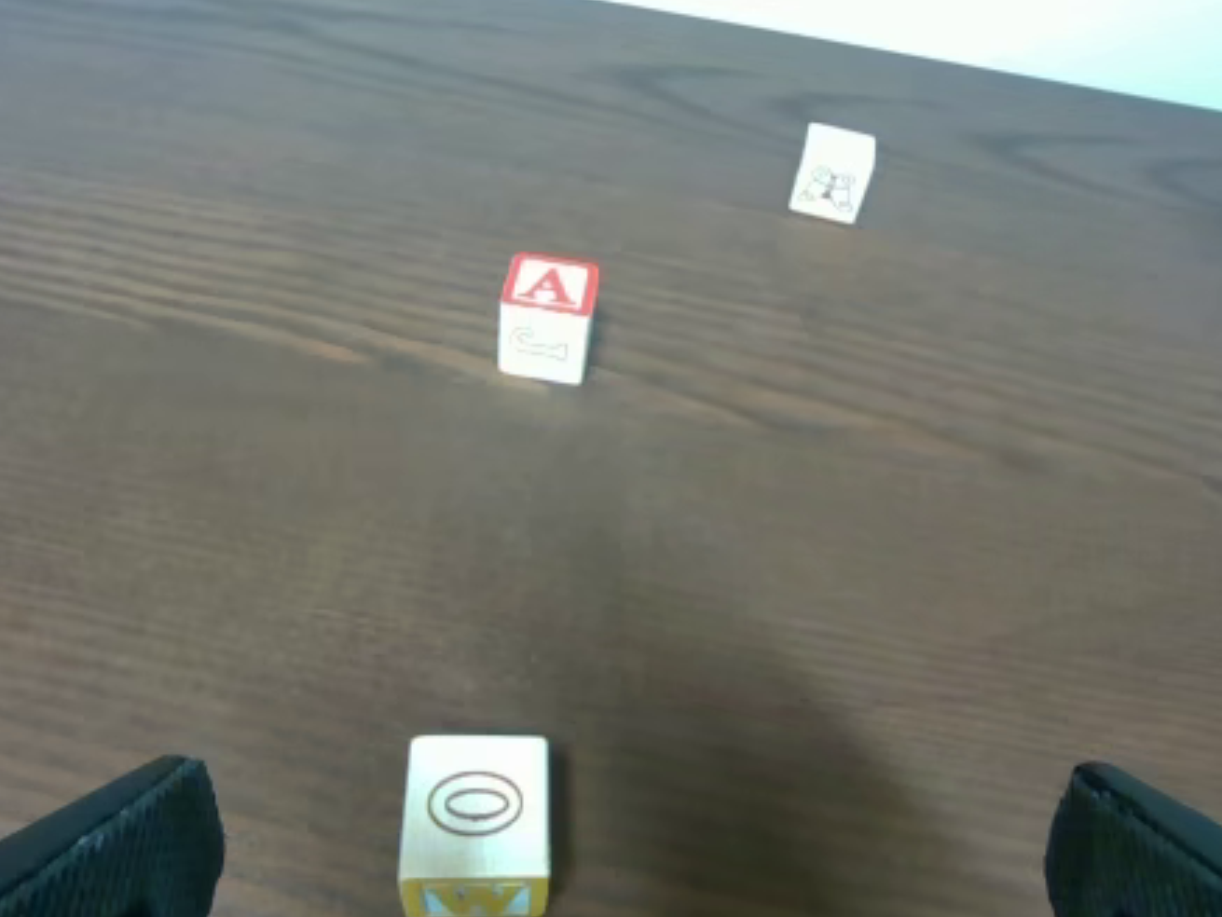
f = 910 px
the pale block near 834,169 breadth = 3.0 centimetres.
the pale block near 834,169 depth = 39.3 centimetres.
